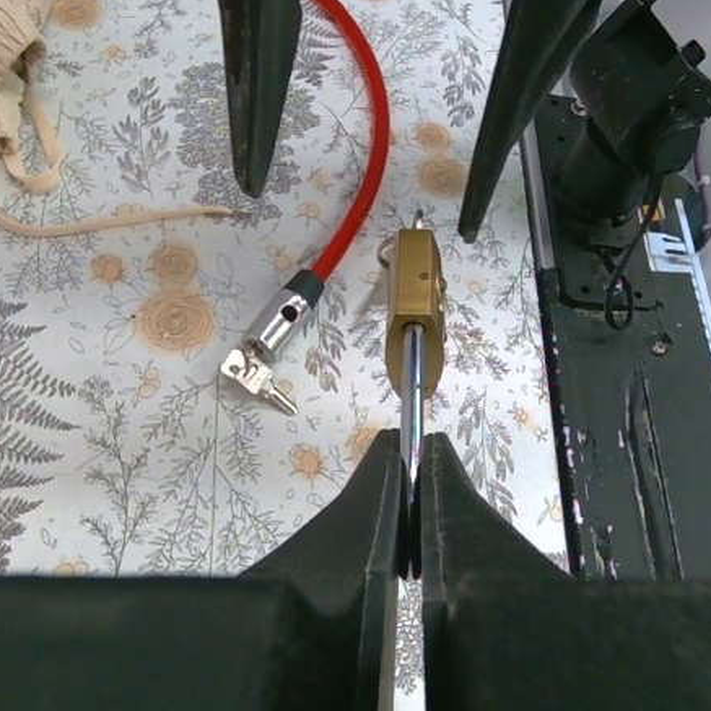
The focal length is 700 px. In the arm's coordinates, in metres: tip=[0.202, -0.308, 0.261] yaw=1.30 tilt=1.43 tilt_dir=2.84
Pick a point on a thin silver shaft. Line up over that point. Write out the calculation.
Thin silver shaft: pixel (414, 335)
Where the gripper would land: (414, 443)
Offset right in the picture ≈ -0.004 m
Offset up in the picture ≈ 0.015 m
Picture right, in the arm's axes = (cos(yaw), sin(yaw)) = (cos(1.30), sin(1.30)) = (0.267, 0.964)
Picture up, in the arm's axes = (-sin(yaw), cos(yaw)) = (-0.964, 0.267)
Move = offset right * picture right + offset up * picture up = -0.004 * (0.267, 0.964) + 0.015 * (-0.964, 0.267) = (-0.016, 0.000) m
New position = tip + move = (0.202, -0.308) + (-0.016, 0.000) = (0.186, -0.308) m
Distance to move = sqrt((-0.016)^2 + 0.000^2) = 0.016 m
Lined up before moving (within 0.02 m)? 0.016 < 0.02, so yes
